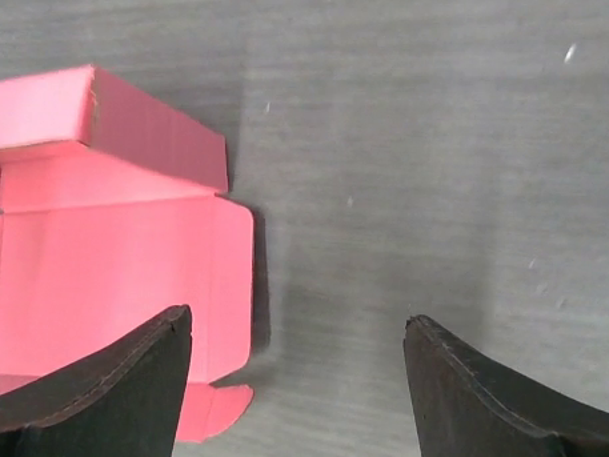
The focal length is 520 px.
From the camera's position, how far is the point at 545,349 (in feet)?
0.586

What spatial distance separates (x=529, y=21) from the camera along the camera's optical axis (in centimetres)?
18.5

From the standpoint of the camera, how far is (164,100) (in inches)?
9.30

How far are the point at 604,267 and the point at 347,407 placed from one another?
10.6 centimetres

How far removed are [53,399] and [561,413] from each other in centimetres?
7.9

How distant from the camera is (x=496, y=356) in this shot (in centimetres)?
18.4

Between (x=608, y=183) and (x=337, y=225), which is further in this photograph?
(x=337, y=225)

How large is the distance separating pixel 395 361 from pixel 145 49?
17.5 centimetres

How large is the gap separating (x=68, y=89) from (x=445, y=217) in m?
0.130

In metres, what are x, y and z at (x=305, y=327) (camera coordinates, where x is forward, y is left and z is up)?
(0.210, -0.001, -0.040)

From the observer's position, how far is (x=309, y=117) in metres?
0.212

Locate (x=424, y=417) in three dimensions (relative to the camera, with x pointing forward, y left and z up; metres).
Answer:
(0.124, -0.029, -0.046)

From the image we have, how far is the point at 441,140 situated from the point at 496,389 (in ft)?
0.403

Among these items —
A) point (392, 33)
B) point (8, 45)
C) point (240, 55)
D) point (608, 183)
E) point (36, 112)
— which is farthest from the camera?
point (8, 45)

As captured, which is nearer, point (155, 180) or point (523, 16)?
point (523, 16)

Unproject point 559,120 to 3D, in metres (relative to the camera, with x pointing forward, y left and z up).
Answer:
(0.180, -0.087, 0.037)

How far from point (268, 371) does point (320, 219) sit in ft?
0.219

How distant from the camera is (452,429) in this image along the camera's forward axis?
10.0cm

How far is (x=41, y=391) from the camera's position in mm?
86

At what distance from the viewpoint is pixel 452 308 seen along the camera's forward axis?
0.624 feet

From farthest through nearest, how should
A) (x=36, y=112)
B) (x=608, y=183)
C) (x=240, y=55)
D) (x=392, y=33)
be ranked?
(x=240, y=55), (x=392, y=33), (x=608, y=183), (x=36, y=112)

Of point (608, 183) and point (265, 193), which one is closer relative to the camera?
point (608, 183)

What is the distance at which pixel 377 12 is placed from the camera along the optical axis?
204mm
